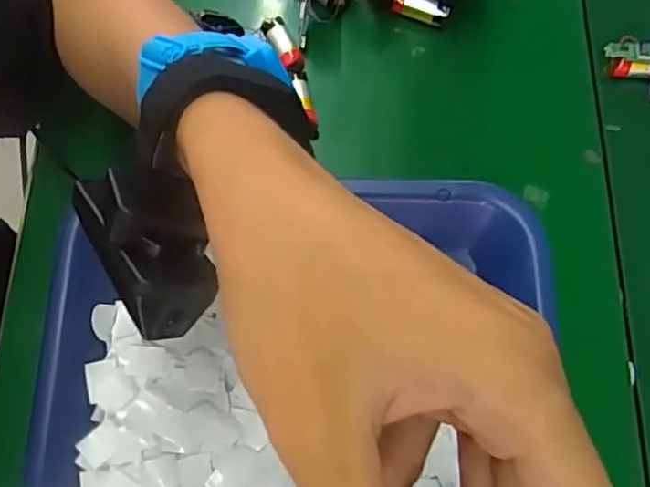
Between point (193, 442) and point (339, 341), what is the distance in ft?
0.638

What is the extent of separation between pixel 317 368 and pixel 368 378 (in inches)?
0.48

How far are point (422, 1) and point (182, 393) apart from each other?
0.910ft

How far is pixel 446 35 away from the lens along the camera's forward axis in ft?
1.373

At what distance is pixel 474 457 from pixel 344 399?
52mm

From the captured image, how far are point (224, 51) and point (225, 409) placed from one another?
0.180 m

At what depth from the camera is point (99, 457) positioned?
0.303 meters

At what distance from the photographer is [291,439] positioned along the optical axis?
0.147 meters

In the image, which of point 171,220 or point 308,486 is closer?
point 308,486

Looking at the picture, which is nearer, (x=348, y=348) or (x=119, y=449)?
(x=348, y=348)

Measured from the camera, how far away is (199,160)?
0.178m

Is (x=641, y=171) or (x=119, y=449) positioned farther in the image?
(x=641, y=171)

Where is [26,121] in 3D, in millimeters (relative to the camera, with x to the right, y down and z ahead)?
(-177, -72, 365)

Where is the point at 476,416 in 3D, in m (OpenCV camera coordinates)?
(0.033, 0.037, 0.138)

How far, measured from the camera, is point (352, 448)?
142 millimetres

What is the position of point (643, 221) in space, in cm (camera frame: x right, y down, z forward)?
(27.2, -1.9, 55.3)

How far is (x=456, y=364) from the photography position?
0.446 feet

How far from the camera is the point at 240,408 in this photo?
0.318 meters

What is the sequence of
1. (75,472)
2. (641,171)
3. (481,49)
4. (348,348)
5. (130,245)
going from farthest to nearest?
(641,171) → (481,49) → (75,472) → (130,245) → (348,348)

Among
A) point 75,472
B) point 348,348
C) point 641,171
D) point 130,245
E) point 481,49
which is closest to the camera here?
point 348,348

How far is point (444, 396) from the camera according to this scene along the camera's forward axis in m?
0.139

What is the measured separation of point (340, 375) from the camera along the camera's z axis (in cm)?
14.4
